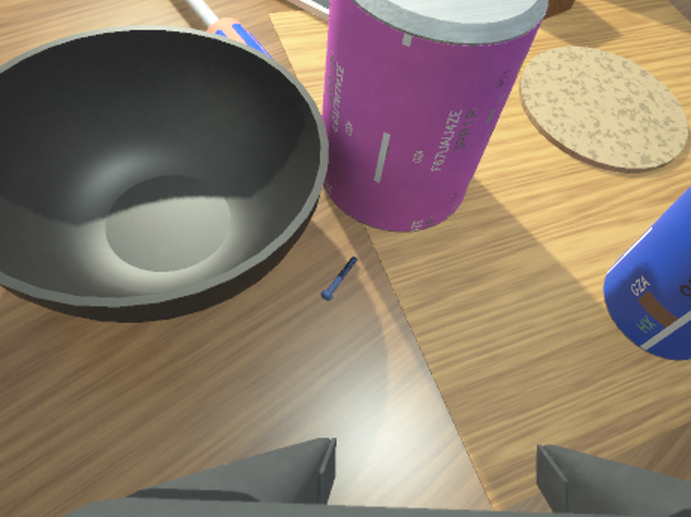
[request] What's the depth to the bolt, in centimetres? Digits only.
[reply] 23.0
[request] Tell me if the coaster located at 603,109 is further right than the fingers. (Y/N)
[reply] Y
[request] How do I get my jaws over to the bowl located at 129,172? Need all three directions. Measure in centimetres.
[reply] left: 13.2, up: 9.4, forward: 8.8
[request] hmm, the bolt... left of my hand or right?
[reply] left
